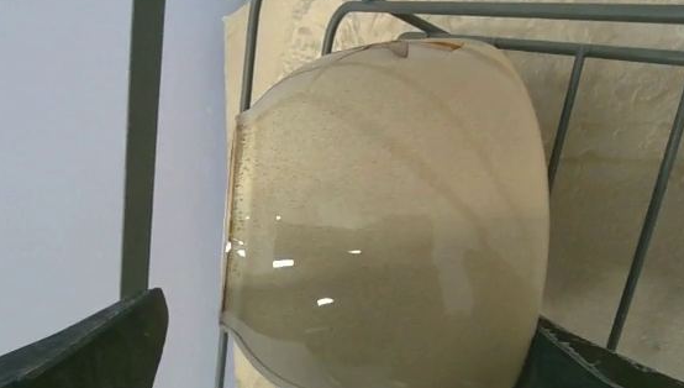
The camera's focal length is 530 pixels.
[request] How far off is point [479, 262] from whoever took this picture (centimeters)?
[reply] 9.6 cm
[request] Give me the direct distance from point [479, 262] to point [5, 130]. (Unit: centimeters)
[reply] 33.3 cm
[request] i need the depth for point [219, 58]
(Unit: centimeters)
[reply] 40.1 cm
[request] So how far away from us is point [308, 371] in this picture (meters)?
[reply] 0.104 m
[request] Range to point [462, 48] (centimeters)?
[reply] 11.3 cm
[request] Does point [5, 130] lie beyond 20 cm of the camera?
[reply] yes
